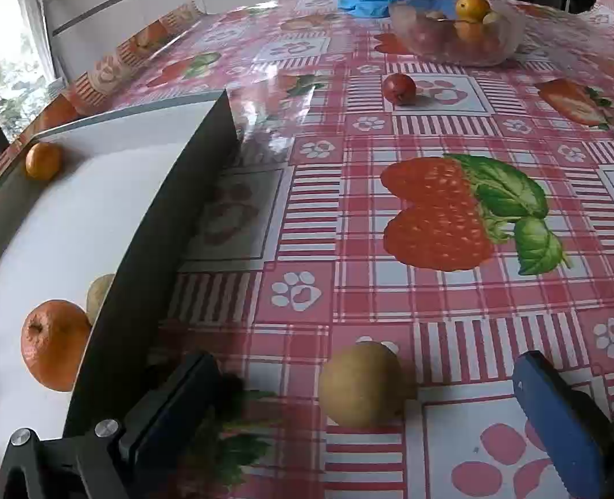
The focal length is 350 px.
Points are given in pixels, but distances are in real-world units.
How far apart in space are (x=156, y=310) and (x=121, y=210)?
87 millimetres

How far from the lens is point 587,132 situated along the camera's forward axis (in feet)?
0.586

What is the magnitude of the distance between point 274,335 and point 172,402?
5.3 cm

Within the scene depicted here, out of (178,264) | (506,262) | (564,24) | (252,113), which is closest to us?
(506,262)

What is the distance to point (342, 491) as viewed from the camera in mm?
91

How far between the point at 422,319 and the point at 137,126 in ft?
0.741

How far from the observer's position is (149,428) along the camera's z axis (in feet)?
0.238

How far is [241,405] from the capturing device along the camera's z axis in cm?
11.5

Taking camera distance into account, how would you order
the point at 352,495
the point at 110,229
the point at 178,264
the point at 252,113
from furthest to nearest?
the point at 252,113 → the point at 110,229 → the point at 178,264 → the point at 352,495

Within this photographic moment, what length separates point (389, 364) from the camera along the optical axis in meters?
0.096

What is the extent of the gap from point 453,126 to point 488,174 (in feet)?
0.162

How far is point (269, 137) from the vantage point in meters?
0.218

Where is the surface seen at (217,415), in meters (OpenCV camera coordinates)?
(-0.033, 0.058, 0.113)

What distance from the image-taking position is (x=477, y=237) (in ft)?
0.464

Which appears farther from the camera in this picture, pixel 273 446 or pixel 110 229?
pixel 110 229

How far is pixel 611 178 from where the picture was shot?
5.87 inches

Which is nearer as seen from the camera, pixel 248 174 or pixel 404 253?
pixel 404 253

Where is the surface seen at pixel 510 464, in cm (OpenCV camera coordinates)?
(6.1, 6.9, 8.3)

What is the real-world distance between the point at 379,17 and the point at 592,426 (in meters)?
0.478

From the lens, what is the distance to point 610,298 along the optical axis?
0.108 meters

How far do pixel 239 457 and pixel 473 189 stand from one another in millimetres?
156

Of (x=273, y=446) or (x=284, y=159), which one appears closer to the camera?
(x=273, y=446)

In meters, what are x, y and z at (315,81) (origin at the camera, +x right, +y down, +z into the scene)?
(0.003, -0.136, 0.265)
